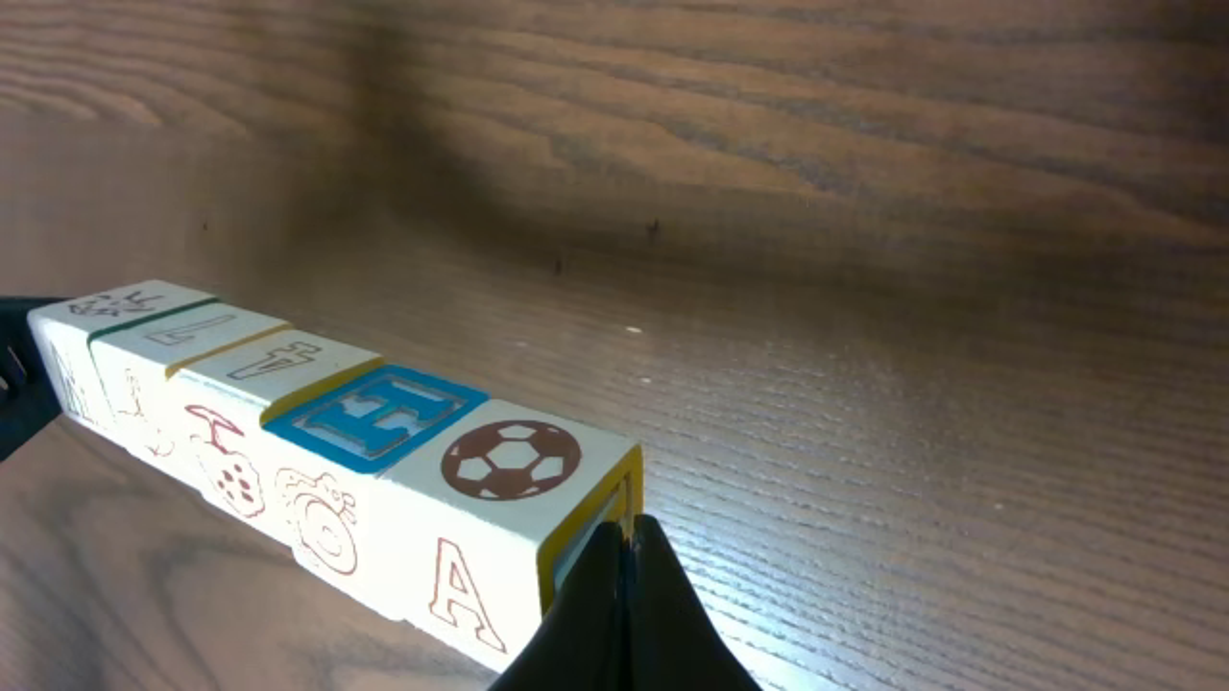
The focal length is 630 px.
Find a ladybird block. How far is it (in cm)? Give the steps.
Location: (250, 382)
Opposite edges: (210, 501), (295, 331)
Apparent span = sqrt((295 - 210)^2 + (501 - 331)^2) = 190 px
Actual span ≈ 4.0 cm
Distance from the camera = focal length * actual span / apparent span = 630 * 4.0 / 190 = 13.3 cm
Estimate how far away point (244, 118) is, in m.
0.30
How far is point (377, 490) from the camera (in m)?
0.10
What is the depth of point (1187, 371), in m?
0.15
